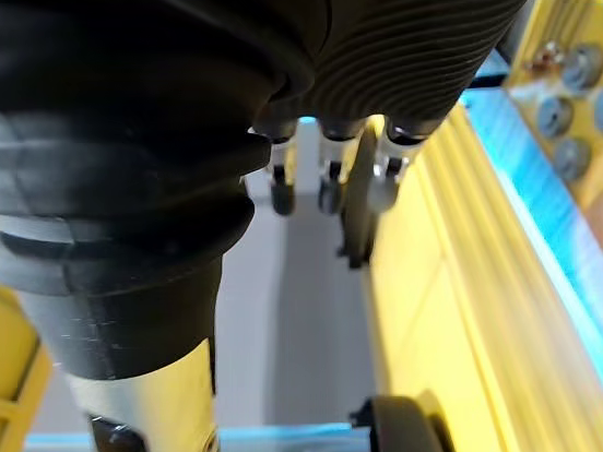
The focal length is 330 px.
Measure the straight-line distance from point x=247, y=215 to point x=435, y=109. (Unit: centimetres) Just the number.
6.2
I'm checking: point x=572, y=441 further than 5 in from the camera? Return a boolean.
True
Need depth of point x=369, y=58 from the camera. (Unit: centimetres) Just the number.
7.5
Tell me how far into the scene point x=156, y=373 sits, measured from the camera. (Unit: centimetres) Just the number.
7.3
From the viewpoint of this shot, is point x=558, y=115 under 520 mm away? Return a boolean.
False
